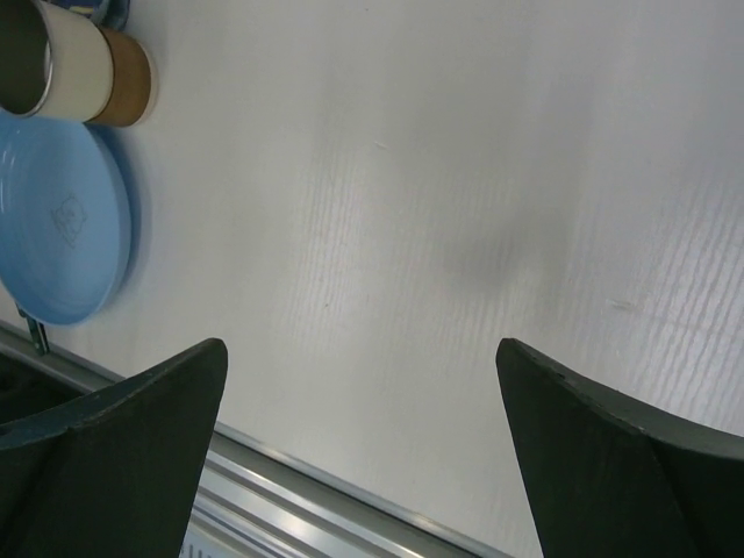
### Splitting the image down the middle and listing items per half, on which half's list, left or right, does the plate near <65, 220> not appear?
right

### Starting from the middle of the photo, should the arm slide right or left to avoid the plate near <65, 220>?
right

